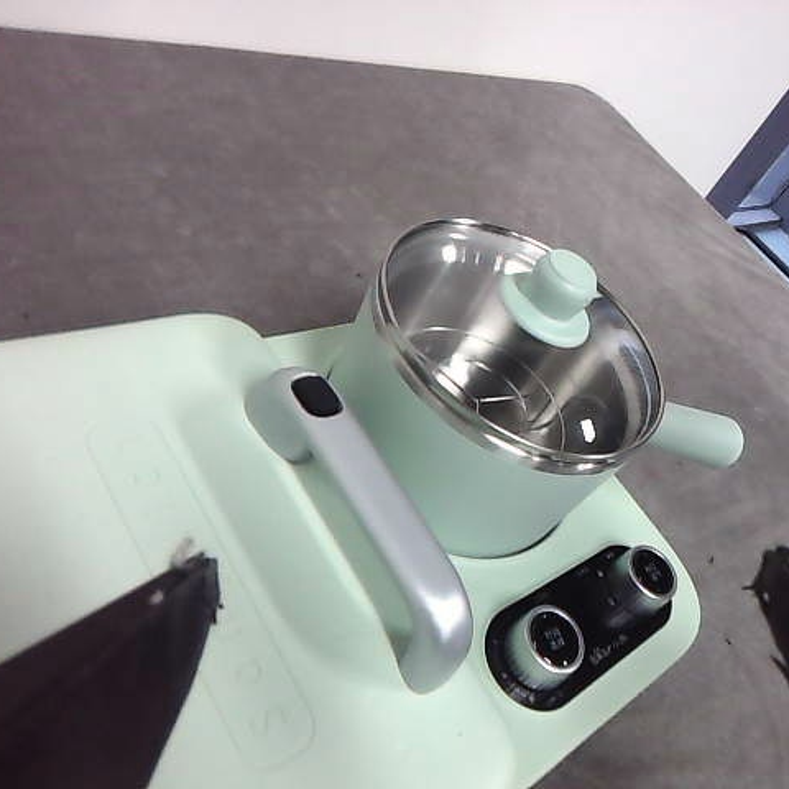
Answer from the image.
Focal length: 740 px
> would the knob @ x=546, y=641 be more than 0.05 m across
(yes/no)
No
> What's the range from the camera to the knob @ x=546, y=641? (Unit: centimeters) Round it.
Around 34 cm
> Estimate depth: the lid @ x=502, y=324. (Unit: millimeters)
Around 366 mm
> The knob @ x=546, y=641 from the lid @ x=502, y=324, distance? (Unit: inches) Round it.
Around 6 in
